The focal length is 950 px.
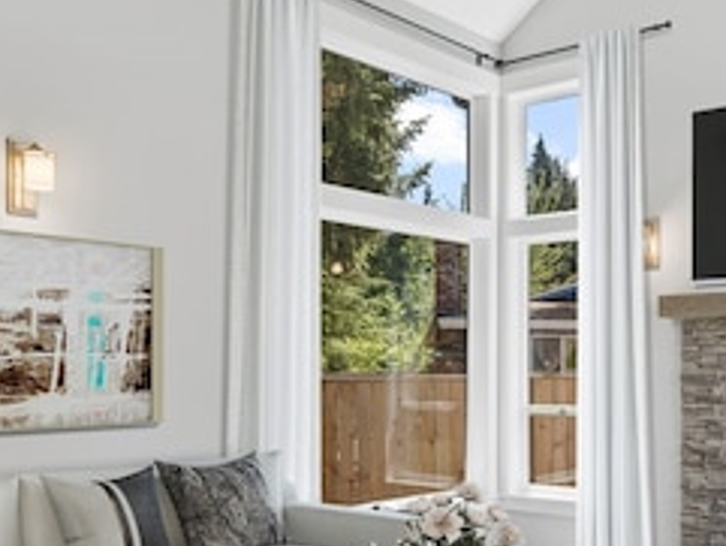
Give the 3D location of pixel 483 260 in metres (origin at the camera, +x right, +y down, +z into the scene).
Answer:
(0.82, -0.08, 6.39)

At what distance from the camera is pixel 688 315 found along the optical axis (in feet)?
16.6

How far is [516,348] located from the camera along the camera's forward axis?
248 inches

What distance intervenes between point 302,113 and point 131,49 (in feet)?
2.83

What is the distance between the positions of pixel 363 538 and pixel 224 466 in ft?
2.22

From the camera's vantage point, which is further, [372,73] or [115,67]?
[372,73]

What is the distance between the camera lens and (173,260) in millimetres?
4776

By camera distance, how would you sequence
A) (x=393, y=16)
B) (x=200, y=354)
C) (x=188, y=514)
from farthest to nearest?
(x=393, y=16), (x=200, y=354), (x=188, y=514)

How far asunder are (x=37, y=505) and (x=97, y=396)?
65cm

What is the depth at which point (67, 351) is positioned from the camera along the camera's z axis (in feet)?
14.4

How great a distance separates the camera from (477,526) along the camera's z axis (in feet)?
8.45

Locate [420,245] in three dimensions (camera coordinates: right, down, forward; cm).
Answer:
(38, -16, 612)

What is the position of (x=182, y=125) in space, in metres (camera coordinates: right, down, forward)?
(-0.79, -0.66, 4.87)

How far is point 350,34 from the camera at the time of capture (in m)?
5.62

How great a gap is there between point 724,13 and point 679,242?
131 centimetres

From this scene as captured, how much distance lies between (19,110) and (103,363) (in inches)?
42.2

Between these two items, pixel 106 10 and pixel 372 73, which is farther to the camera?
pixel 372 73

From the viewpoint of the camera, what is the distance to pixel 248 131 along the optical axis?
16.4 feet

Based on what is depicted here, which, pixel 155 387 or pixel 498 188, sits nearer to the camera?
pixel 155 387

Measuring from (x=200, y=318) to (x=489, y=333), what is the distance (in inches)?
86.3

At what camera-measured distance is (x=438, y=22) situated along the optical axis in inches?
238

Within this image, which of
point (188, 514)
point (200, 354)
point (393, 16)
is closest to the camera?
point (188, 514)

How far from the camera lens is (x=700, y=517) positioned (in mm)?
5010
